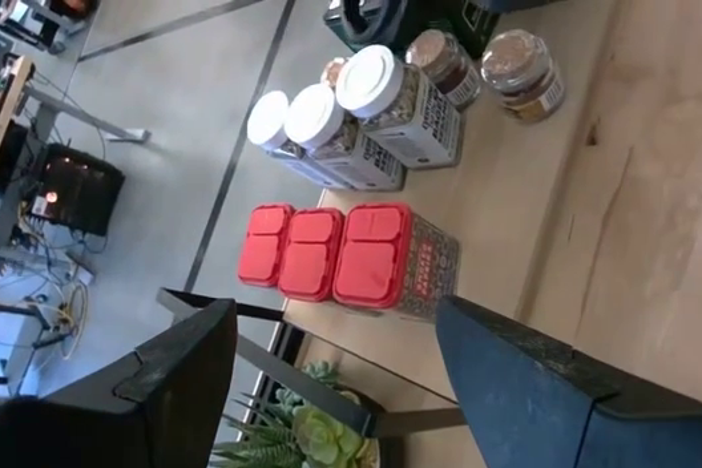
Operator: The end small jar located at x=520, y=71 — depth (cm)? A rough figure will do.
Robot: 26 cm
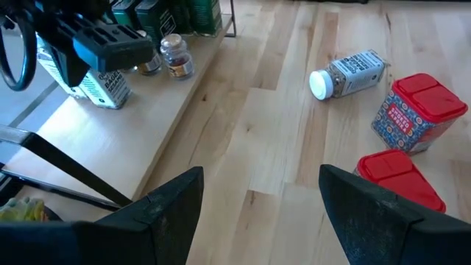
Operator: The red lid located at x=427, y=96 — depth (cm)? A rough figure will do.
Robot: 26 cm
